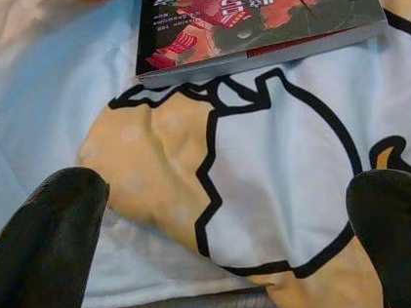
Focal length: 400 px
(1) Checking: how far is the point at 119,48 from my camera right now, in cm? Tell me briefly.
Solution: Approximately 27.2 cm.
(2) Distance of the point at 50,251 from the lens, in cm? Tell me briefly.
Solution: Somewhere near 6.7 cm.
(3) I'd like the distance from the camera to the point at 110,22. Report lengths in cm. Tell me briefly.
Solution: The point at 110,22 sits about 28.6 cm away.
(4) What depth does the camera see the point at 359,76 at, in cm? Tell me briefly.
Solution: Its depth is about 21.5 cm.
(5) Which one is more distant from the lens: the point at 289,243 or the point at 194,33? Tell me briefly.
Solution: That's the point at 194,33.
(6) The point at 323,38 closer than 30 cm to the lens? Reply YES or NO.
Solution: YES
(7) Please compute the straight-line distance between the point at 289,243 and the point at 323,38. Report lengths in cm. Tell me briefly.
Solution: Around 11.2 cm, point to point.
